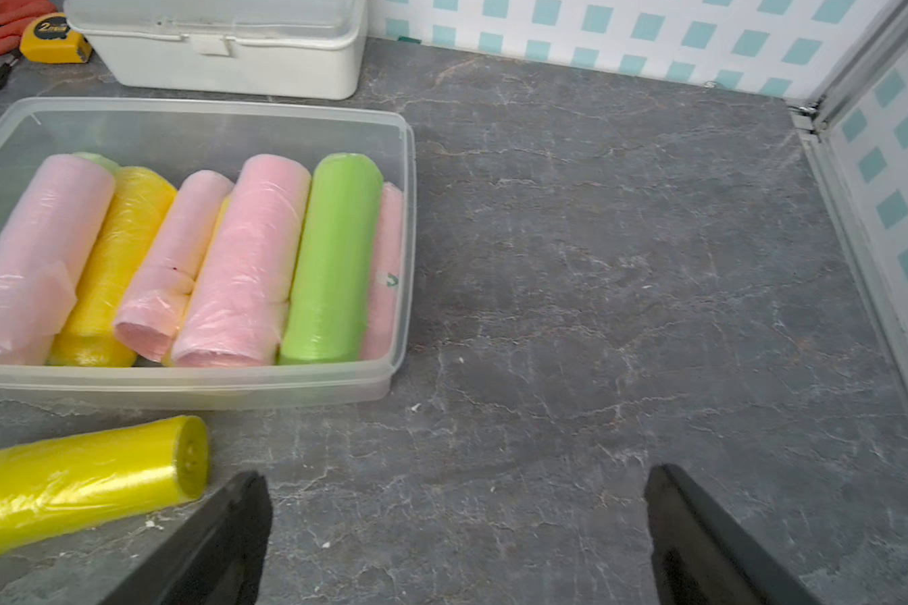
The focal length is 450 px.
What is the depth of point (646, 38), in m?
0.557
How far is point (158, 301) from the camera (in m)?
0.299
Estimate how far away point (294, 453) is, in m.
0.313
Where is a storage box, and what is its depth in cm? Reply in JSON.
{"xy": [177, 138], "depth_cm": 37.0}
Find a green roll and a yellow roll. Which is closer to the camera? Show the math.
Green roll: pixel (335, 256), depth ≈ 29.4 cm
Yellow roll: pixel (6, 499), depth ≈ 24.8 cm
Depths: 24.8 < 29.4
Closer to the camera: yellow roll
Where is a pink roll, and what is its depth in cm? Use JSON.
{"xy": [19, 299], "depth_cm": 26.4}
